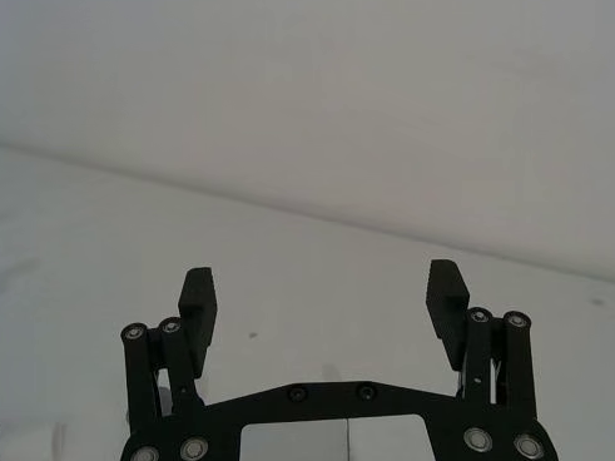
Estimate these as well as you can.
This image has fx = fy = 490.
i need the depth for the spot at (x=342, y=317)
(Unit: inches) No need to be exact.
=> The spot at (x=342, y=317) sits about 14 inches away.
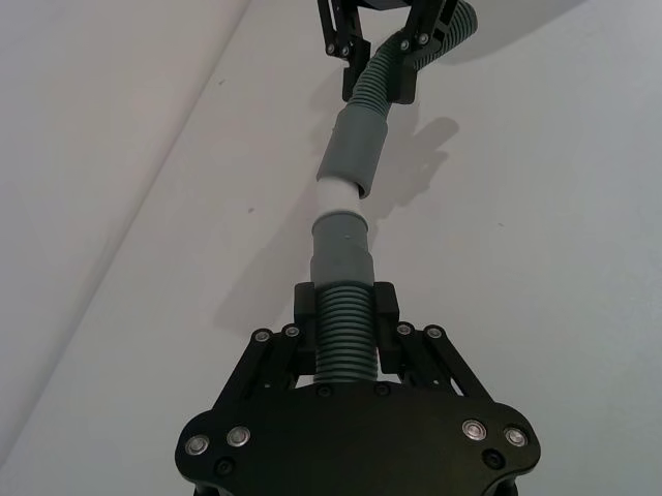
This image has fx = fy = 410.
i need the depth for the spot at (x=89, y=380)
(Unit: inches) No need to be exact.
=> The spot at (x=89, y=380) sits about 11 inches away.
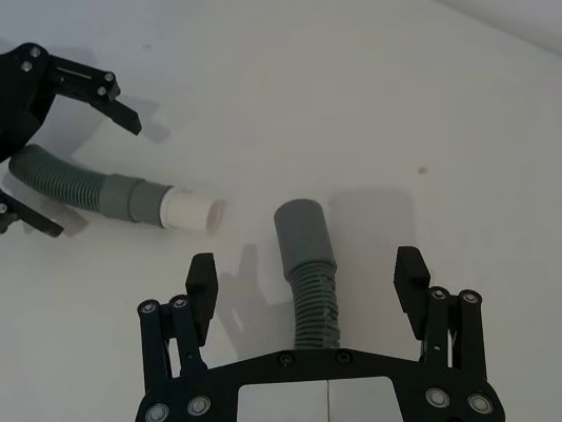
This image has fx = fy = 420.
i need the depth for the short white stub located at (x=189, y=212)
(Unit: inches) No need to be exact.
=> The short white stub located at (x=189, y=212) sits about 9 inches away.
